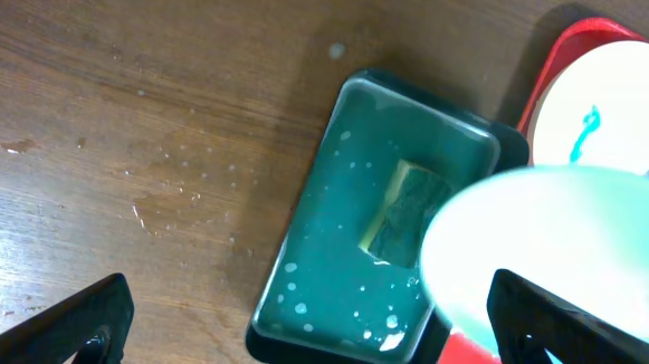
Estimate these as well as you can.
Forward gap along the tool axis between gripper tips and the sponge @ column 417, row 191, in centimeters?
The sponge @ column 417, row 191 is 22.7 cm ahead.
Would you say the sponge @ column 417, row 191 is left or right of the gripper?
From what I can see, right.
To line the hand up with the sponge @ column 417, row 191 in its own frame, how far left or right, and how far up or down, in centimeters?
It's 9.8 cm right and 10.2 cm down in the gripper's frame.
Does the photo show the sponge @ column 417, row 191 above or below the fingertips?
The sponge @ column 417, row 191 appears above the fingertips in the photo.
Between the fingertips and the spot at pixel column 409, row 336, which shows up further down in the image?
The spot at pixel column 409, row 336 is further down in the image.
